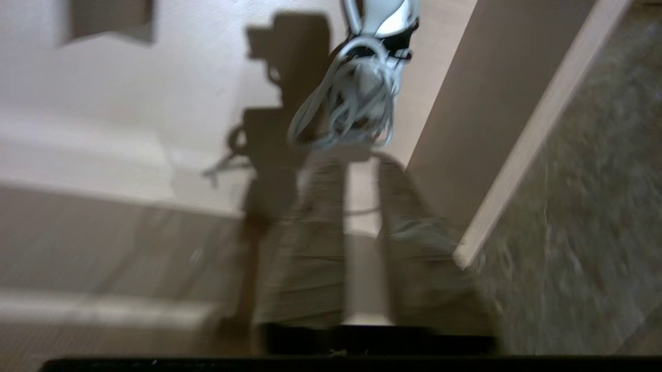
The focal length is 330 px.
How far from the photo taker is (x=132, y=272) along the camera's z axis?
257 millimetres

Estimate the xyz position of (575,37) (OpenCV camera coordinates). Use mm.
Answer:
(124, -78, 172)

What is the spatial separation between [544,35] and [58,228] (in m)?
0.365

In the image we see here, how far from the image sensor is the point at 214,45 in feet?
0.782

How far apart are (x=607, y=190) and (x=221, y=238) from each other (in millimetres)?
309

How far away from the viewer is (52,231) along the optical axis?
0.260 meters

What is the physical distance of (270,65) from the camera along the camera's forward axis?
9.83 inches

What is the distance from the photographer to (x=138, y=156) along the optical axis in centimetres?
25.3

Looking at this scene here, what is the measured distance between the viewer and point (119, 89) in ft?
0.768

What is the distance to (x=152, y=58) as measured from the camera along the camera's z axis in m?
0.237

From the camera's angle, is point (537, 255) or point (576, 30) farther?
point (537, 255)

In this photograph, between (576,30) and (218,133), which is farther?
(218,133)

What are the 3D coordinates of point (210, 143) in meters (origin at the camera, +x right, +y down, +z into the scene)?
(-0.096, -0.034, 0.259)

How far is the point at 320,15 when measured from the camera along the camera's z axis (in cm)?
24.0

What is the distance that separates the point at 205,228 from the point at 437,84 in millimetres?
230

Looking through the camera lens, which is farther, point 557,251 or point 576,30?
point 557,251

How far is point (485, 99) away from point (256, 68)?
16.5cm

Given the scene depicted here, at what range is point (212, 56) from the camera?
0.793 ft

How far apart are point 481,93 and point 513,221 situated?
0.151 m

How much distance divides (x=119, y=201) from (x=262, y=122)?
13.6 cm

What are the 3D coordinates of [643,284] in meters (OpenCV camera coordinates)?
(0.203, 0.063, 0.219)
